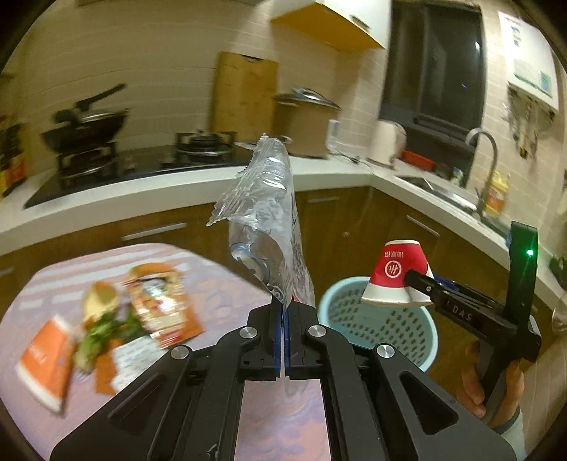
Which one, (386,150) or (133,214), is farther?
(386,150)

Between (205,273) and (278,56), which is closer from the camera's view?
(205,273)

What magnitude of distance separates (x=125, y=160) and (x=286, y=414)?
0.713 metres

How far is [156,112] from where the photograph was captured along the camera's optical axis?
687 millimetres

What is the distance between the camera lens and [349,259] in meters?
0.947

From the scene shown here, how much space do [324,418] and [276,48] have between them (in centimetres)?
131.2

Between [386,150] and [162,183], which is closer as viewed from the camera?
[162,183]

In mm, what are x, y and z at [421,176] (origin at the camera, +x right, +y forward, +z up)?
(771, 1006, 328)

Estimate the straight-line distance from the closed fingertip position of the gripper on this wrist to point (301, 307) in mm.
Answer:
34

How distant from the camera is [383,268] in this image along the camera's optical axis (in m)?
0.234

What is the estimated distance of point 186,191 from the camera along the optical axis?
1.307ft

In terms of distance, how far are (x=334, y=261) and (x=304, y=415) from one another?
2.589ft

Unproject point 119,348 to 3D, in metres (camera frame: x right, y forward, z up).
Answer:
(-0.191, 0.174, -0.131)

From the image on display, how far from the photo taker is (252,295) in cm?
32.5

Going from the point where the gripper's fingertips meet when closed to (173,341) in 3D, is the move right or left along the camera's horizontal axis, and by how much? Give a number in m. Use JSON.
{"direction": "left", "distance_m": 0.132}

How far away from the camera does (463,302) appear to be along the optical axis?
0.395ft

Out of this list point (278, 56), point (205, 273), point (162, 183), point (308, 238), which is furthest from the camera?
point (278, 56)

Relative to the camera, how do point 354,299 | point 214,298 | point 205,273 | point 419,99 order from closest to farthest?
point 214,298 → point 205,273 → point 354,299 → point 419,99

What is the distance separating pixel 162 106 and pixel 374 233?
3.372ft

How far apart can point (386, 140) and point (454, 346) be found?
97.1cm

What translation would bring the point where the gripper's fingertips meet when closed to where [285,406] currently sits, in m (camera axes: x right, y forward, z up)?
(0.003, 0.057, -0.155)

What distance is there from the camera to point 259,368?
0.065 meters

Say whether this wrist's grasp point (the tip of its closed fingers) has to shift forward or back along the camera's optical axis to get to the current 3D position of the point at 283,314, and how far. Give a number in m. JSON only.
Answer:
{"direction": "back", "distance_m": 0.036}

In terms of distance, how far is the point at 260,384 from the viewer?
207 mm

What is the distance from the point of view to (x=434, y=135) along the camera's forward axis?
958 mm

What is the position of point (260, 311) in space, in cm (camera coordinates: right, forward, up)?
(-1.0, 9.3, -3.4)

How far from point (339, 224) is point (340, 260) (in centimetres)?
22.1
